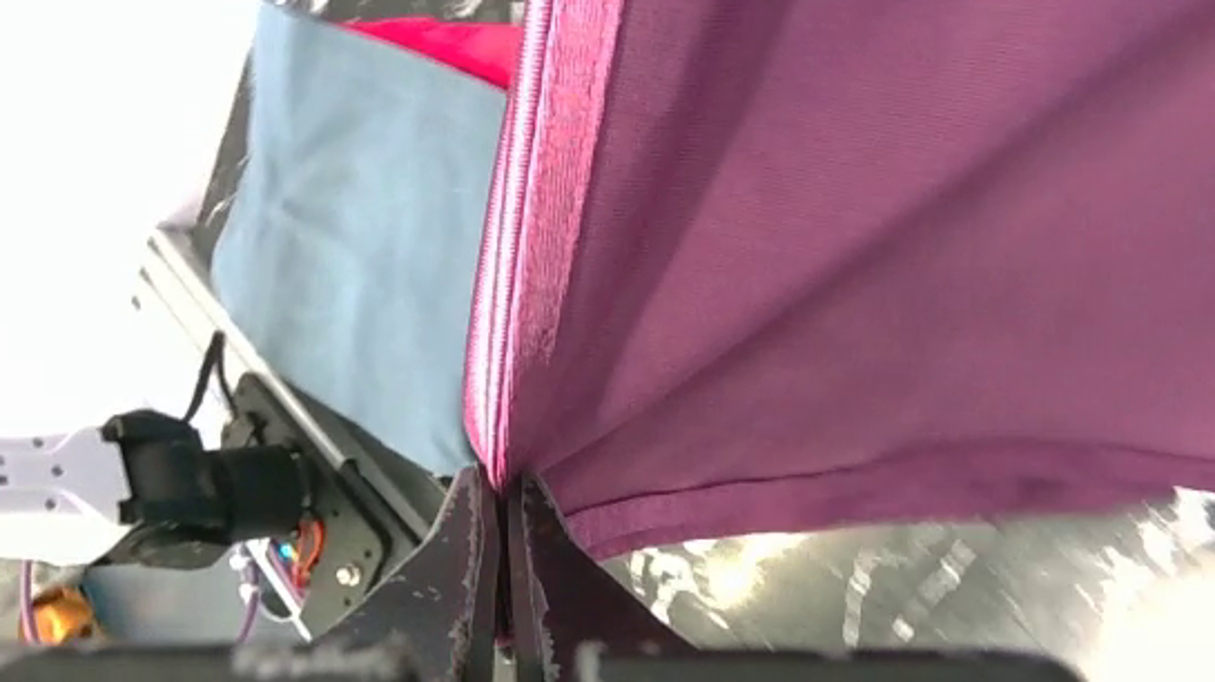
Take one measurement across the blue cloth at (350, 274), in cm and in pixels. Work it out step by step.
Real size ≈ 20.7 cm
Edge pixels: (338, 411), (371, 40)
Size in pixels = √((371 − 338)² + (411 − 40)²) = 372 px
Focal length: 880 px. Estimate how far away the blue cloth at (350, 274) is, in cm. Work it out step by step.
Depth = focal length × real size ÷ size in pixels = 880 × 20.7 ÷ 372 = 49.0 cm
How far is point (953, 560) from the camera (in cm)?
31.6
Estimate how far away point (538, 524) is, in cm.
10.7
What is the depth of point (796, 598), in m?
0.359
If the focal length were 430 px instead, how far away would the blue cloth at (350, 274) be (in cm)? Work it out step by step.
Depth = focal length × real size ÷ size in pixels = 430 × 20.7 ÷ 372 = 23.9 cm
